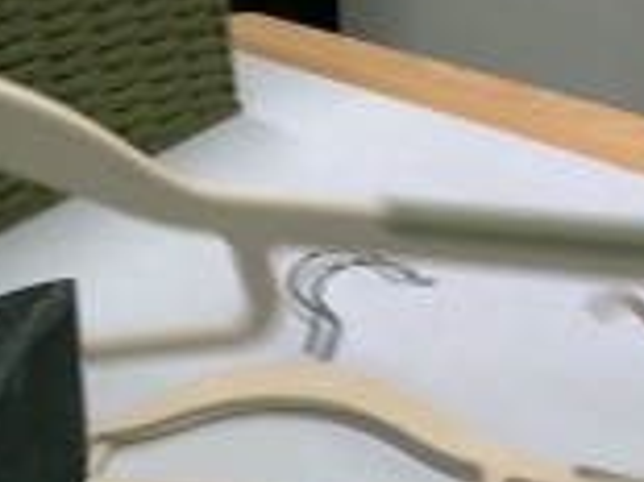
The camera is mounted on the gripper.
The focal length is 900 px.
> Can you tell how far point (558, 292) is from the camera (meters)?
0.385 meters.
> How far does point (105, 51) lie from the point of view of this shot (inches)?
18.6 inches.
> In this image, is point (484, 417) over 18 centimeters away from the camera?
Yes.
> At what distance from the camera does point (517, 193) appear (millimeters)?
453 millimeters.
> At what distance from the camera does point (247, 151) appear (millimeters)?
514 millimeters.
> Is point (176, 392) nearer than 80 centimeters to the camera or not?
Yes.
